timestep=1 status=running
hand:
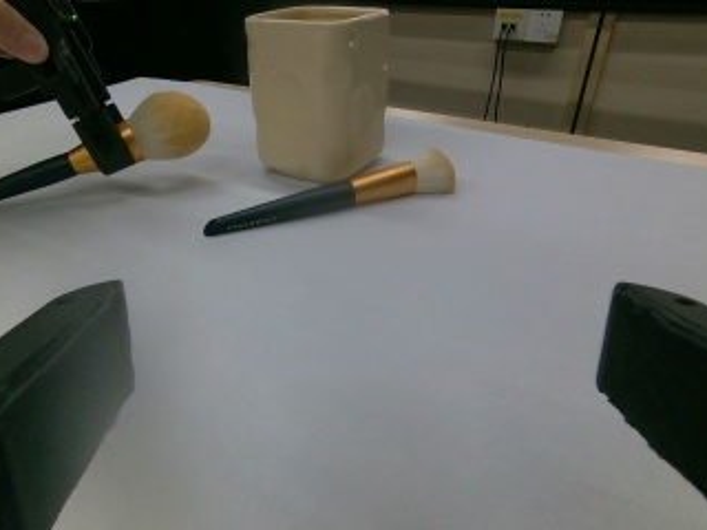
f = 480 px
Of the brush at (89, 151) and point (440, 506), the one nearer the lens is point (440, 506).
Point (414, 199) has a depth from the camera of thirteen inches.
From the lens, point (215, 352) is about eight inches away.
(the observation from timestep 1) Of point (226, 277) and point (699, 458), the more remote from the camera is point (226, 277).
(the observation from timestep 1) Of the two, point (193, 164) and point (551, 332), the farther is point (193, 164).
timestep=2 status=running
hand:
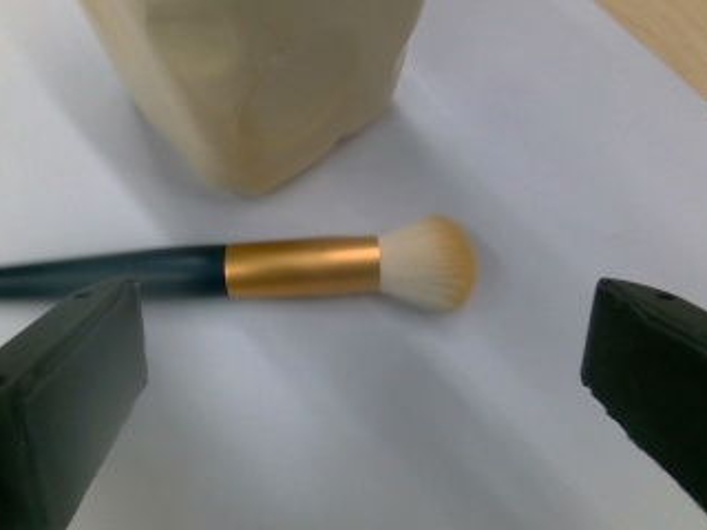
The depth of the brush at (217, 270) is six inches.
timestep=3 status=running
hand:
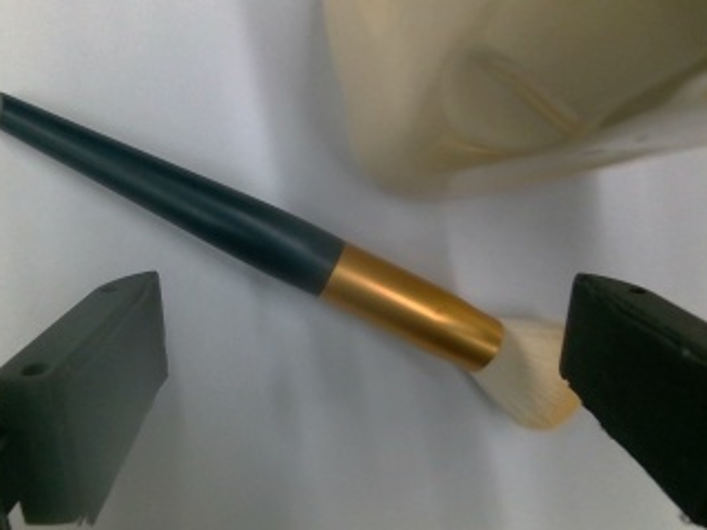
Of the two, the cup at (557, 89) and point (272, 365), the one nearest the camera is the cup at (557, 89).
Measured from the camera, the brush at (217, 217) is five inches away.
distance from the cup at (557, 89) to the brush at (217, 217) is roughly three inches
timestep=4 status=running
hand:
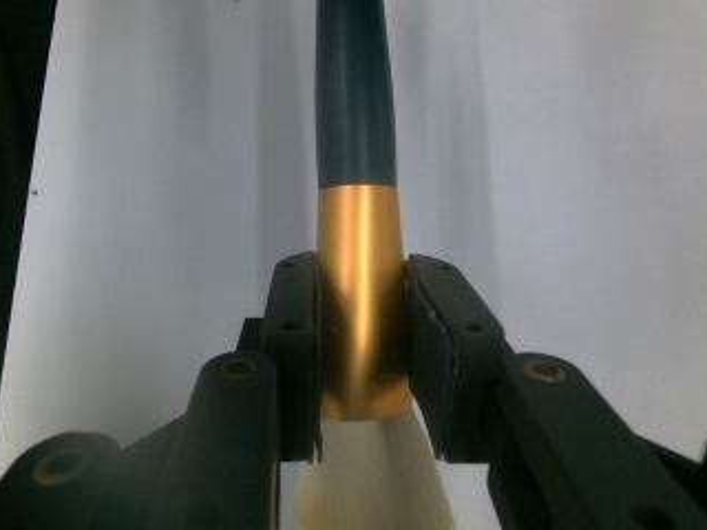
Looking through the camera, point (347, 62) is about three inches away.
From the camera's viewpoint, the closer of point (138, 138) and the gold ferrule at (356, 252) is the gold ferrule at (356, 252).
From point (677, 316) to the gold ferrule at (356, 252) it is six inches.
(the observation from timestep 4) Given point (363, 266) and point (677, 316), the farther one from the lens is point (677, 316).
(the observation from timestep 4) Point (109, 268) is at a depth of six inches.
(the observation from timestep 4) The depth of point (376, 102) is three inches.
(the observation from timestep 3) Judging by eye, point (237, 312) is five inches from the camera.
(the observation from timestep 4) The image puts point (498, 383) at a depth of three inches.
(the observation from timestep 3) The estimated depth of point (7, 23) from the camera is five inches.
